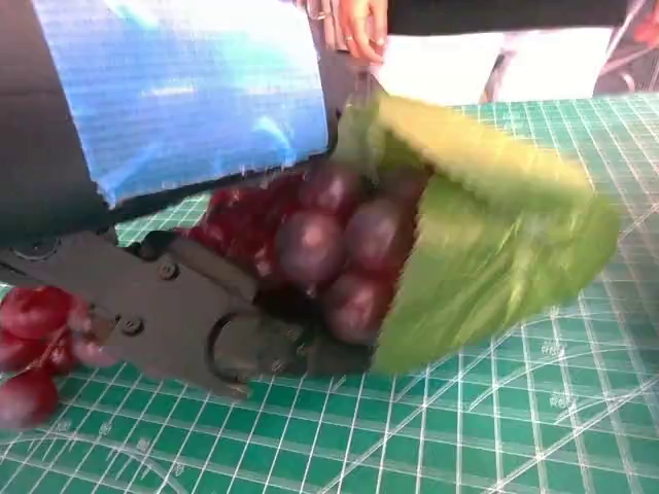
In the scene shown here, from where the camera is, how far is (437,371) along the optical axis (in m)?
0.13

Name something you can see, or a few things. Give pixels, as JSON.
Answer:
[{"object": "grapes", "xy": [345, 248]}]

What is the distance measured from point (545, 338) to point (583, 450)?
0.04m

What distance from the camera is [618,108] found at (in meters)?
0.27

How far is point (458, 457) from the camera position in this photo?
0.11 meters

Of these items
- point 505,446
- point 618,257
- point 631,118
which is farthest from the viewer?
point 631,118

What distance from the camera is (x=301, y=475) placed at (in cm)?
11.3

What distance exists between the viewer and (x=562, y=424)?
113mm

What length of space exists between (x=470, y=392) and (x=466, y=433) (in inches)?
0.54

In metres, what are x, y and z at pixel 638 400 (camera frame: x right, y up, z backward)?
(0.089, -0.043, -0.115)

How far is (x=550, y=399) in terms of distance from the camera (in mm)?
119

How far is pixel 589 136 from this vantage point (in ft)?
0.81

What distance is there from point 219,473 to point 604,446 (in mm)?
106

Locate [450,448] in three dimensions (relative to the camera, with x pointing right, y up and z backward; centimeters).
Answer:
(3.4, -5.6, -11.3)

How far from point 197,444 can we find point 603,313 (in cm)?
14.4

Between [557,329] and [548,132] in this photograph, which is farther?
[548,132]

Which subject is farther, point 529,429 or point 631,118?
point 631,118

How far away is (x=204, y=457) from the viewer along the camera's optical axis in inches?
4.77
